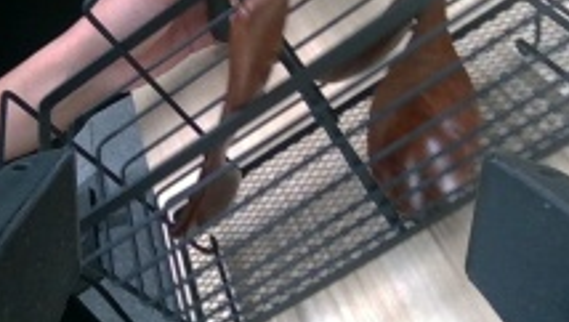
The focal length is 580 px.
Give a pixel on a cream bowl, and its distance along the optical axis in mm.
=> I can't answer that: there isn't a cream bowl in the photo.
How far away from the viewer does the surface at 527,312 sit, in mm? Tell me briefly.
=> Maybe 90 mm.
